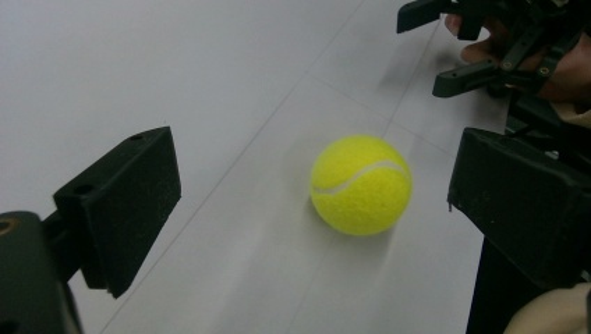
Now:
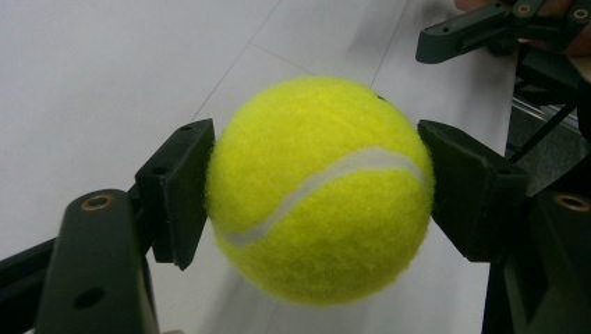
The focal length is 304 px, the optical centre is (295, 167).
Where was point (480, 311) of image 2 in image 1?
[475, 280]
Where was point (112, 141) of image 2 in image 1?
[212, 133]
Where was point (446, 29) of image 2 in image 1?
[455, 75]
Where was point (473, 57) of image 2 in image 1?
[474, 96]
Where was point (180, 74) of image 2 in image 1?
[258, 91]
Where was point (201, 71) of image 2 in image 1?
[272, 90]
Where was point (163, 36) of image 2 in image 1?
[246, 64]
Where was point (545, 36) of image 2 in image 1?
[523, 83]
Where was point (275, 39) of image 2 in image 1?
[325, 72]
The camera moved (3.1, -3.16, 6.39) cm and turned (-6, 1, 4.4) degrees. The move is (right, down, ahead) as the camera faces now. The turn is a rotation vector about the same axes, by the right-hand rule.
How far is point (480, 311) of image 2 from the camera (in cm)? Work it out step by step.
Same point in image 1: (475, 280)
Lens distortion: small
Corrected for the turn = (475, 280) rotated by (6, -1, -4.4) degrees = (469, 231)
Shift in y = 231 − 311 = -80 px
Pixels from centre = 231 − 167 = 64 px
Depth = (focal length × move down − pixels from centre × move ahead) / shift = (304 × (-3.16) − 64 × 6.39) / (-80) = (-960.64 − 408.96) / (-80) = -1369.6 / (-80) = 17.1 cm
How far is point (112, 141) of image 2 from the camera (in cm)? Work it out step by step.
Same point in image 1: (212, 133)
Lens distortion: small
Corrected for the turn = (212, 133) rotated by (6, -1, -4.4) degrees = (201, 107)
Shift in x = 201 − 112 = 89 px
Pixels from centre = 201 − 295 = -94 px
Depth = (focal length × move right − pixels from centre × move ahead) / shift = (304 × 3.1 − (-94) × 6.39) / 89 = (942.4 − (-600.66)) / 89 = 1543.06 / 89 = 17.3 cm
